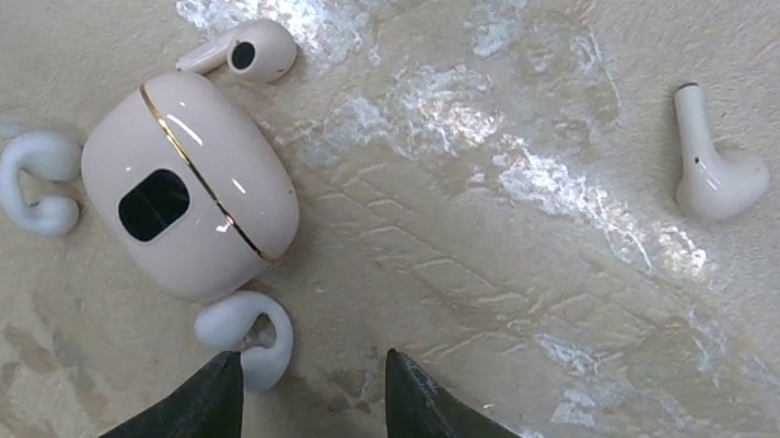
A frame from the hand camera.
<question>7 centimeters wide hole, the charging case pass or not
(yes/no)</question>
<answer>yes</answer>
